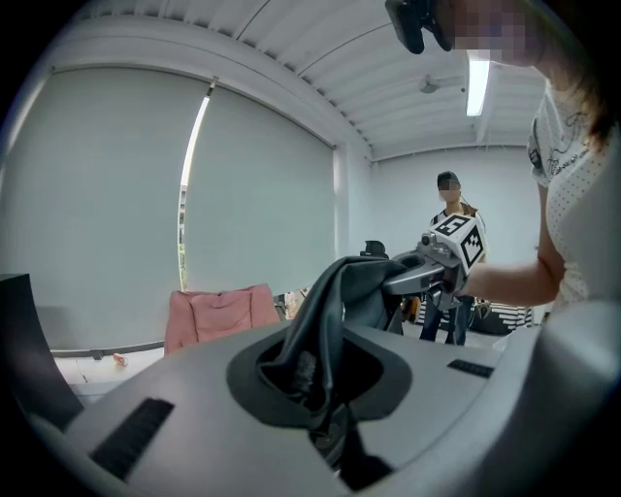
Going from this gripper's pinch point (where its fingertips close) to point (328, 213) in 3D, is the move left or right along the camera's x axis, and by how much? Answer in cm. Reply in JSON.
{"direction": "right", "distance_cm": 20.0}

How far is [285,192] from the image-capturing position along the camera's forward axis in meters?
1.392

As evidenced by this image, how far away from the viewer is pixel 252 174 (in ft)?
3.718

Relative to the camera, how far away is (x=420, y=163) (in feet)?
6.653

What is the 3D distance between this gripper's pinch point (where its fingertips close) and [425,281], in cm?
18.7

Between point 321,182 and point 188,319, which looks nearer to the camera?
point 188,319

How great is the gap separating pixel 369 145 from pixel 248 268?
9.256ft

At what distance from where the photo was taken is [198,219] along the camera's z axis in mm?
856

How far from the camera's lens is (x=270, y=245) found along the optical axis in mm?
1291

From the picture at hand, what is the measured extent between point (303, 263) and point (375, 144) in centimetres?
249.1

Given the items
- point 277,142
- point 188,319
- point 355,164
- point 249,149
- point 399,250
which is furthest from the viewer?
point 399,250

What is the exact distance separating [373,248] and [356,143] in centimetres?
170.9

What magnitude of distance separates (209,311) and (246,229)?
2.187 feet

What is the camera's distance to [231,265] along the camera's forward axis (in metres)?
1.039

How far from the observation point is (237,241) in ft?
3.513

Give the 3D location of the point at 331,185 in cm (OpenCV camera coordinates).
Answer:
(26.0, -85.2, 193.0)

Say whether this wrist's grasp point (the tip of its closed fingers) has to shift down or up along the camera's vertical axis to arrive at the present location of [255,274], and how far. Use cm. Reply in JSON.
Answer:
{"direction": "down", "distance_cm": 17.7}

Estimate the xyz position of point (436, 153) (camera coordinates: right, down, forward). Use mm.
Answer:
(2147, -1628, 1830)

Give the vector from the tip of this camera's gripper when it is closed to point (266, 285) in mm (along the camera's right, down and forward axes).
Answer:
(-318, 206, 830)

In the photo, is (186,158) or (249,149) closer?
(186,158)

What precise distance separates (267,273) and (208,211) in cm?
70.3

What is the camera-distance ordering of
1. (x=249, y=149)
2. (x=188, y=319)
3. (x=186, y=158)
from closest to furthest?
(x=188, y=319), (x=186, y=158), (x=249, y=149)

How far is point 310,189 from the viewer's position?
1.650 m

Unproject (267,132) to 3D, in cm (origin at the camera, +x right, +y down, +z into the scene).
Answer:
(-44.4, -113.0, 118.8)

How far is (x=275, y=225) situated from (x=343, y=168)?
133.4 centimetres

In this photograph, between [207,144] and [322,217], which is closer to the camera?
[207,144]

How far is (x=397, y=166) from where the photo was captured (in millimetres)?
2283
